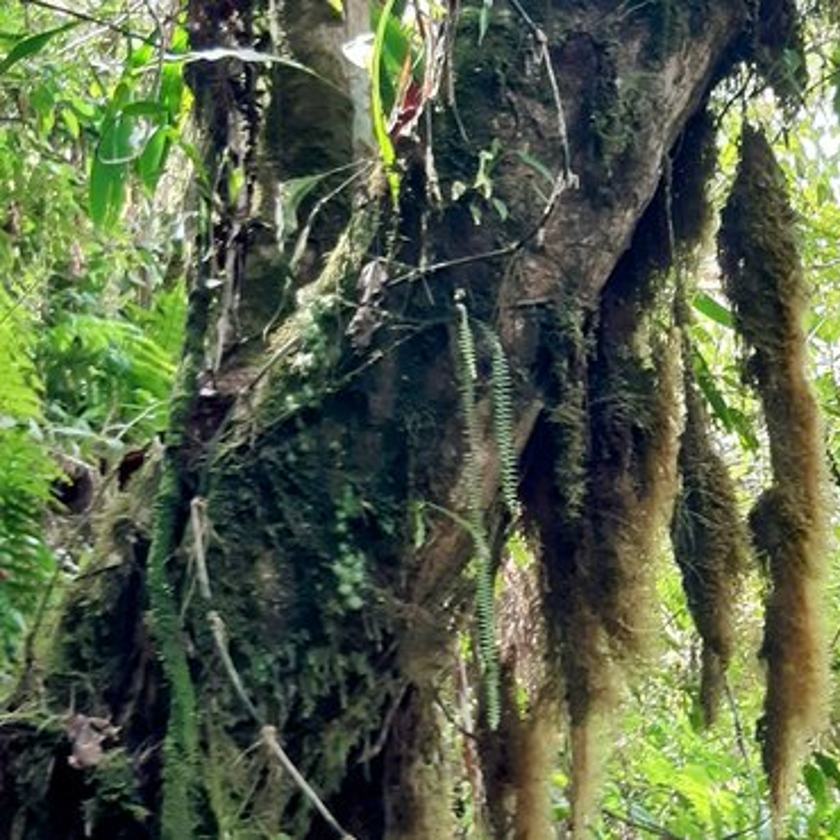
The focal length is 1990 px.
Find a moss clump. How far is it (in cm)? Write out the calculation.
Location: (793, 448)
Edges: (752, 128), (786, 802)
Apparent size = sqrt((786 - 752)^2 + (802 - 128)^2) = 675 px
Physical size: about 77.8 cm
Depth = focal length * physical size / apparent size = 1990 * 77.8 / 675 = 229.4 cm
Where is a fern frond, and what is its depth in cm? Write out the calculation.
Location: (477, 523)
Edges: (459, 300), (496, 727)
Apparent size = sqrt((496 - 459)^2 + (727 - 300)^2) = 429 px
Physical size: about 40.4 cm
Depth = focal length * physical size / apparent size = 1990 * 40.4 / 429 = 187.4 cm
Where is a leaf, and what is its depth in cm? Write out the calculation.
Location: (239, 57)
Edges: (166, 55), (330, 82)
Apparent size = sqrt((330 - 166)^2 + (82 - 55)^2) = 166 px
Physical size: about 17.4 cm
Depth = focal length * physical size / apparent size = 1990 * 17.4 / 166 = 208.6 cm
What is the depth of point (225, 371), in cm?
197.8
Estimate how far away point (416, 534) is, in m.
1.919
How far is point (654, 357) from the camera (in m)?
2.255
